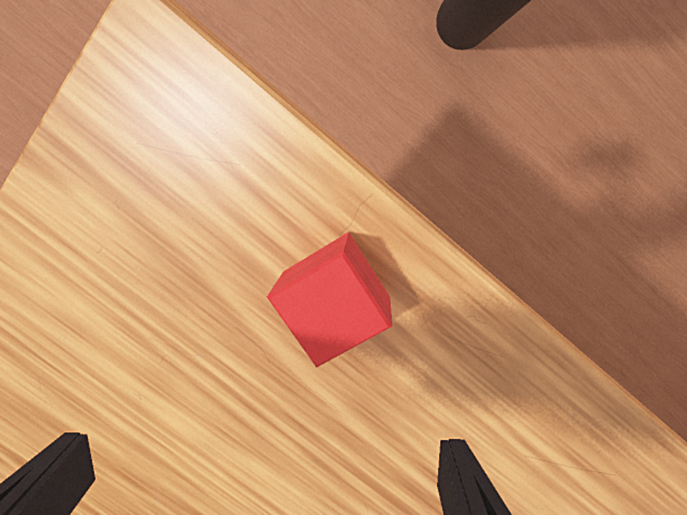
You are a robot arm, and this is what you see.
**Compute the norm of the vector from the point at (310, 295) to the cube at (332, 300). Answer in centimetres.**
0.8

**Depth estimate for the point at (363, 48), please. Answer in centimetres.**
76.8

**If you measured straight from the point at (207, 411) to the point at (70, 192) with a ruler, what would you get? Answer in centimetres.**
12.2

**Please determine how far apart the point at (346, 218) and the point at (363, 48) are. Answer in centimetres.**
66.3

